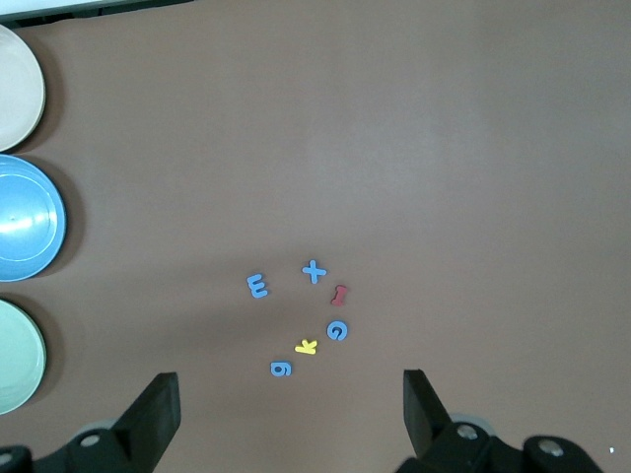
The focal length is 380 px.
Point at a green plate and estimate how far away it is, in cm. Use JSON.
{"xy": [23, 350], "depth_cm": 62.3}
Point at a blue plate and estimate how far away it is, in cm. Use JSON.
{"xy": [32, 206], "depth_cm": 60.4}
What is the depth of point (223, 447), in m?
0.641
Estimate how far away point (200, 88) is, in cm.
58.9
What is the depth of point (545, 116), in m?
0.584
